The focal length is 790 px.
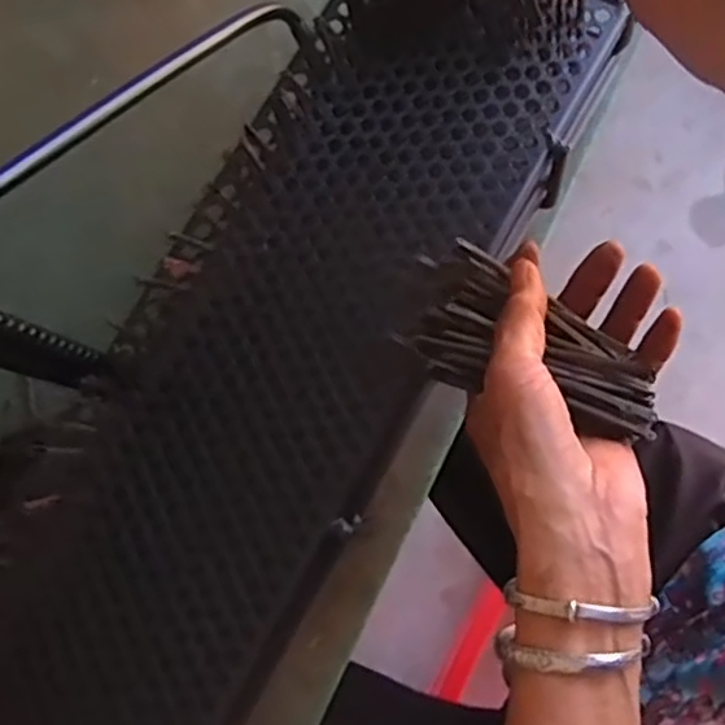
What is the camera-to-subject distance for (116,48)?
0.535 metres

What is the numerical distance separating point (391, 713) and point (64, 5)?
1.648ft

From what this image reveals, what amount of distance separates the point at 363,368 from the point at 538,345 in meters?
0.092

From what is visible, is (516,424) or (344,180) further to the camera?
(344,180)

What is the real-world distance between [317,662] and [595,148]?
79.6 centimetres

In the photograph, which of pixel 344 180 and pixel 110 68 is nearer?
pixel 344 180

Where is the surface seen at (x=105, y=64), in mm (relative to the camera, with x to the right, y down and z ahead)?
(-164, -195, 535)

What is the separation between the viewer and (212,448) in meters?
0.394

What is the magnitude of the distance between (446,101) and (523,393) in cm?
17.4

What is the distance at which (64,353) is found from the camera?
376 millimetres

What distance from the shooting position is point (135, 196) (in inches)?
20.48

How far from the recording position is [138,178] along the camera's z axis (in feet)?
1.700

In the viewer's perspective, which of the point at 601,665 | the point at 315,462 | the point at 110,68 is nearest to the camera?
the point at 601,665

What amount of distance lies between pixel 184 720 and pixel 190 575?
0.063m

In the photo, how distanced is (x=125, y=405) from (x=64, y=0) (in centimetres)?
30.4

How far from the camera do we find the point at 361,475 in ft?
1.219

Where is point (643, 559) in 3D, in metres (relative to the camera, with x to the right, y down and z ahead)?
(0.111, 0.078, 0.299)

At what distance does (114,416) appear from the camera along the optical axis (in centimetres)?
39.7

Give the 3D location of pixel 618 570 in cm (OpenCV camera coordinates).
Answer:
(9.7, 7.8, 28.7)

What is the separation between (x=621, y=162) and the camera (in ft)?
3.347

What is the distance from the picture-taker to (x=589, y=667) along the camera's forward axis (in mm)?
286

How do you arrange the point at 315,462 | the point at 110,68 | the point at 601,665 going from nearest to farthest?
the point at 601,665 < the point at 315,462 < the point at 110,68

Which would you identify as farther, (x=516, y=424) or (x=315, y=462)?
(x=315, y=462)
